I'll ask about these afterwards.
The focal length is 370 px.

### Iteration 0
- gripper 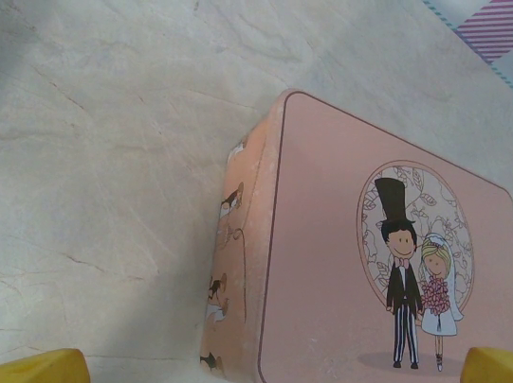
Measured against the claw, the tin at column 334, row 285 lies right.

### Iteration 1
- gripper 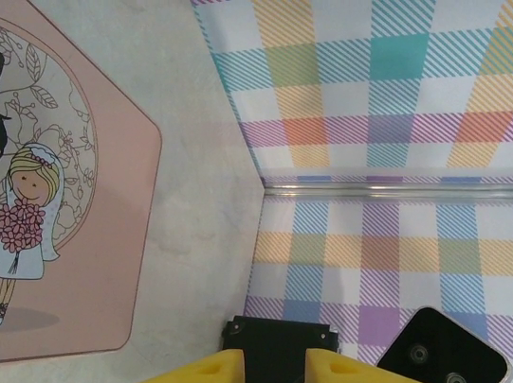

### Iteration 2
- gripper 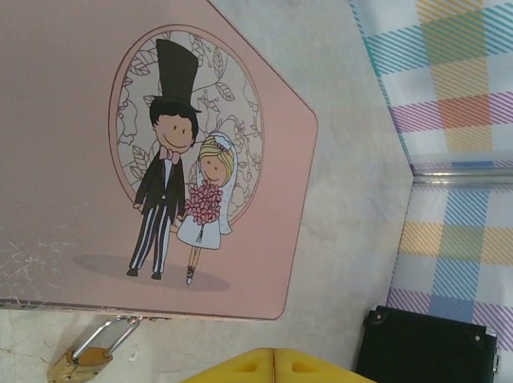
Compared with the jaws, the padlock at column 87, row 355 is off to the left.

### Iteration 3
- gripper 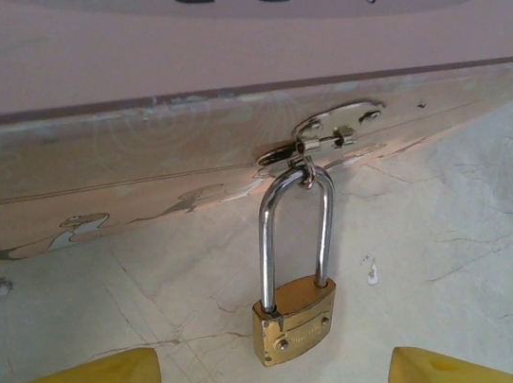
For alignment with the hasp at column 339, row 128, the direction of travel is right.
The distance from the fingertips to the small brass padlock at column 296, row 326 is 32 mm.
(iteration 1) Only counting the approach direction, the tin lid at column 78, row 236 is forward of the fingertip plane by 128 mm.
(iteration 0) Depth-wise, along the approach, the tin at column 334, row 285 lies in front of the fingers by 105 mm.
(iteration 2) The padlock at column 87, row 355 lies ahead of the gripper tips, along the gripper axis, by 105 mm.
